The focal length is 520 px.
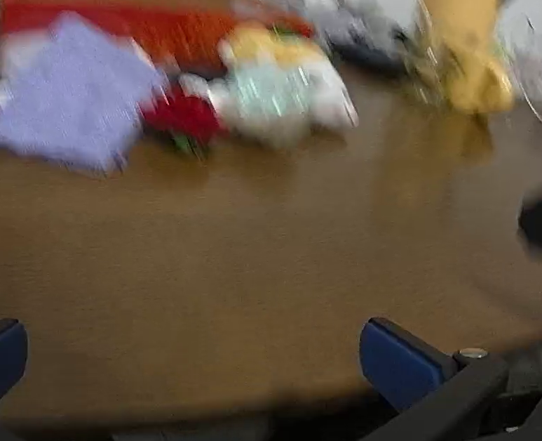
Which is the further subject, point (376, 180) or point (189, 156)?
point (376, 180)

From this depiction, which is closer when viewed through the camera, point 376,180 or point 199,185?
point 199,185

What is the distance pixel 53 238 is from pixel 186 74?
0.281m

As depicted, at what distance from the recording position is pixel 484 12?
724 millimetres

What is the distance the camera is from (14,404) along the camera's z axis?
14.8 cm

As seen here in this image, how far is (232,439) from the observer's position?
0.546ft

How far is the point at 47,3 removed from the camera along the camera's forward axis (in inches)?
16.12

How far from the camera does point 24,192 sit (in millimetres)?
258

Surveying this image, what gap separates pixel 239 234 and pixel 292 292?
0.049 metres

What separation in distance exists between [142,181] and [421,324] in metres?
0.174

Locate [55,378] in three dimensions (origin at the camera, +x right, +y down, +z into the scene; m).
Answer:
(-0.072, 0.055, 0.163)

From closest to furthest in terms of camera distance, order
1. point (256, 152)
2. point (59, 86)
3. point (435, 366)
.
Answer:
point (435, 366)
point (59, 86)
point (256, 152)

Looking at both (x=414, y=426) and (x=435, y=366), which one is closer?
(x=414, y=426)

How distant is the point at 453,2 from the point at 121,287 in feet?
2.330

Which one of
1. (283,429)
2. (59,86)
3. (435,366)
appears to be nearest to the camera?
(435,366)

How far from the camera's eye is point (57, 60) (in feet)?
1.116

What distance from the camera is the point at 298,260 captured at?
0.263 m

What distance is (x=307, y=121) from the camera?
0.362 m

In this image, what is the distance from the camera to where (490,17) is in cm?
73.5

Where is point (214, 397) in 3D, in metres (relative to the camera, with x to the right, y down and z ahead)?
(-0.019, 0.062, 0.176)

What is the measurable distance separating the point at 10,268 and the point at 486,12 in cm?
77.3

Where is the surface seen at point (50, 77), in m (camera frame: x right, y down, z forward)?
(-0.152, -0.099, 0.331)

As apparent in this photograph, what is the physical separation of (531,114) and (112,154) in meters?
0.736
